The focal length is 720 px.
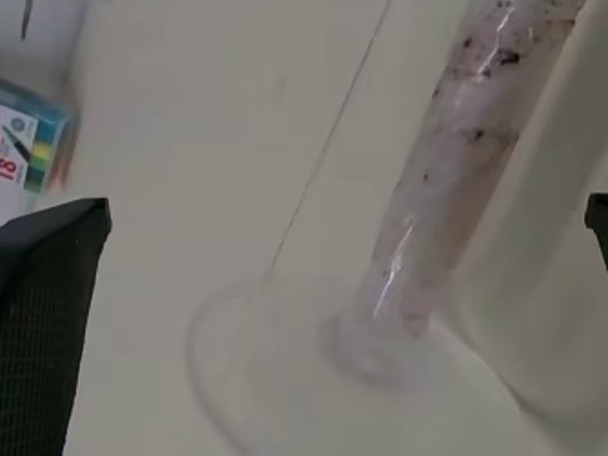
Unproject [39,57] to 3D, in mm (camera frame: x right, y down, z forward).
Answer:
(-228, -146, 600)

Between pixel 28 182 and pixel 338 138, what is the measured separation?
385mm

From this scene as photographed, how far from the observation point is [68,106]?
0.546 meters

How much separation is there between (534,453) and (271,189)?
0.474 ft

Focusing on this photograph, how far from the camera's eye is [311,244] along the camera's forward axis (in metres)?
0.241

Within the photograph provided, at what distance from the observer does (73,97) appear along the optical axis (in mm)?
575

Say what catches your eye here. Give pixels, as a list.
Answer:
- wine glass [485,173]

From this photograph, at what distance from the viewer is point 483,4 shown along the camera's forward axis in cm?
12.6

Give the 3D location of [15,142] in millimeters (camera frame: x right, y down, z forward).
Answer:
(-217, -64, 531)

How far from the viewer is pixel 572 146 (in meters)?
0.139

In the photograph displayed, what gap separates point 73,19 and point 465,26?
52.9 cm

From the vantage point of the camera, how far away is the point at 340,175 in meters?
0.231

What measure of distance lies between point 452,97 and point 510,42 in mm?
14

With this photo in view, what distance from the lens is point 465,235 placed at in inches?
5.87

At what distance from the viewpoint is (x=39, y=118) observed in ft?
1.707
